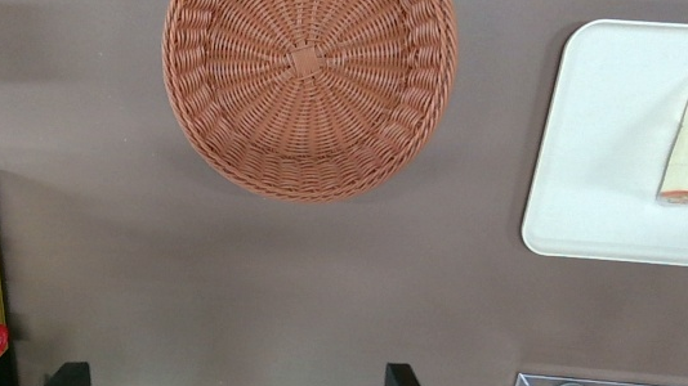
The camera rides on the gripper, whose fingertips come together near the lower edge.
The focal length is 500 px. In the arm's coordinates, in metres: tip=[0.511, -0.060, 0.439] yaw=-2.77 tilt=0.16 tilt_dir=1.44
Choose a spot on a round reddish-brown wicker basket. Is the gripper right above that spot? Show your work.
Round reddish-brown wicker basket: at (311, 23)
Where the gripper would land: (295, 143)
Gap right in the picture: about 0.018 m
Gap up in the picture: about 0.128 m
Picture right, in the arm's axes = (cos(yaw), sin(yaw)) = (cos(-2.77), sin(-2.77)) = (-0.932, -0.363)
Picture up, in the arm's axes = (-sin(yaw), cos(yaw)) = (0.363, -0.932)
Move = gap right * picture right + gap up * picture up = 0.018 * (-0.932, -0.363) + 0.128 * (0.363, -0.932) = (0.030, -0.126) m
Target = tip + move = (0.511, -0.060) + (0.030, -0.126) = (0.541, -0.186) m
Distance to move = sqrt(0.030^2 + (-0.126)^2) = 0.130 m
Lined up (within 0.02 m)? 0.130 >= 0.02, so no
